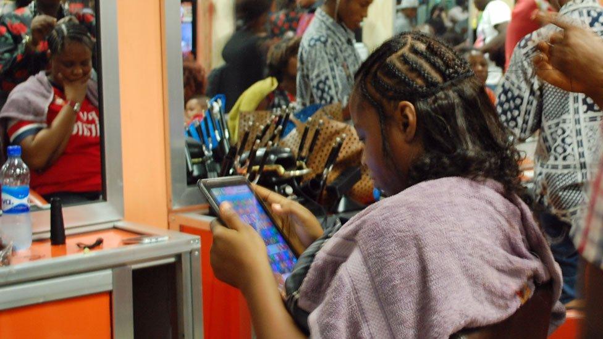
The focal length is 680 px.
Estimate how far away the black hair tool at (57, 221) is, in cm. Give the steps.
Edge pixels: (58, 197), (57, 245)
Physical size across the line of sight ≈ 13.9 cm
Size in pixels = √((58 - 57)² + (245 - 197)²) = 48 px
Distance from the camera = focal length · physical size / size in pixels = 680 · 13.9 / 48 = 196.9 cm
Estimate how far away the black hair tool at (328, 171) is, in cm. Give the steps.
Edge pixels: (343, 133), (317, 200)
Physical size across the line of sight ≈ 27.7 cm
Size in pixels = √((343 - 317)² + (200 - 133)²) = 72 px
Distance from the camera = focal length · physical size / size in pixels = 680 · 27.7 / 72 = 261.6 cm
